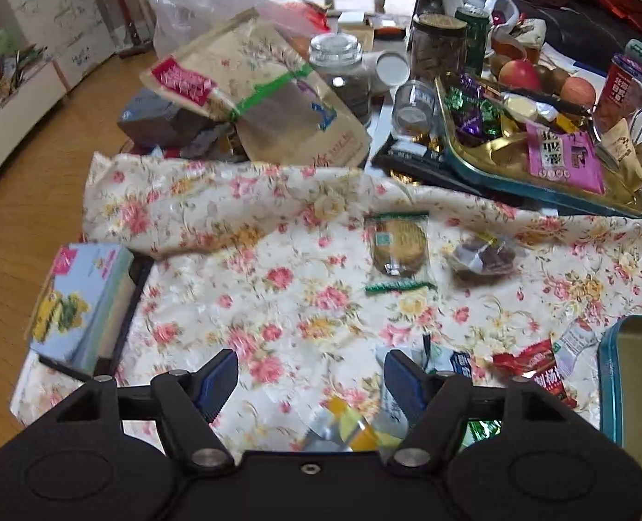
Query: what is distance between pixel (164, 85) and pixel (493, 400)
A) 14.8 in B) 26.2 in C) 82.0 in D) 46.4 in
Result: A
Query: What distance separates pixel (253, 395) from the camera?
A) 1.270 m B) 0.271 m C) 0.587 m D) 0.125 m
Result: B
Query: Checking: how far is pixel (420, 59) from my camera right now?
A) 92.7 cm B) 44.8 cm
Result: B
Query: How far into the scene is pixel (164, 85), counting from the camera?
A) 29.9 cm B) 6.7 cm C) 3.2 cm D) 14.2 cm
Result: A
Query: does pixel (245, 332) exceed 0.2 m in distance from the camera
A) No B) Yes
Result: B
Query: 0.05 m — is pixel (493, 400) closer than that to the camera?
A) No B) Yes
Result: A
